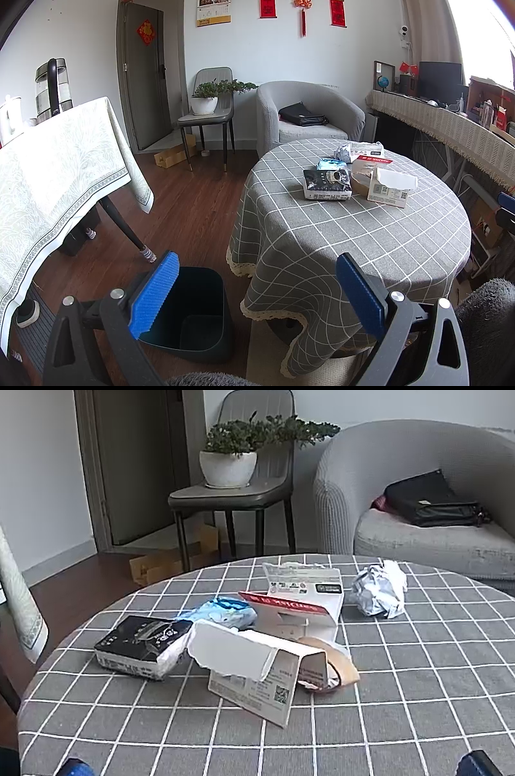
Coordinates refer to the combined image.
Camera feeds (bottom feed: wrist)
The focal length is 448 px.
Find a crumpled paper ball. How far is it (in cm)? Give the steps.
Position in the image: (379, 590)
Endpoints: (378, 564), (378, 617)
Apparent span = 617 - 564 = 53 px
Actual span ≈ 5.0 cm
Distance = focal length × actual span / apparent span = 448 × 5.0 / 53 = 42.3 cm
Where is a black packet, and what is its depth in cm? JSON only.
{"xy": [142, 645], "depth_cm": 34.1}
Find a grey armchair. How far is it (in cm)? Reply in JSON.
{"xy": [433, 548], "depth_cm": 114.1}
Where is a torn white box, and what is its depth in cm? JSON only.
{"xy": [256, 673], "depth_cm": 25.5}
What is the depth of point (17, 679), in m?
1.322
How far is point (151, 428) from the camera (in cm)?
265.6
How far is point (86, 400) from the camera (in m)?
2.167
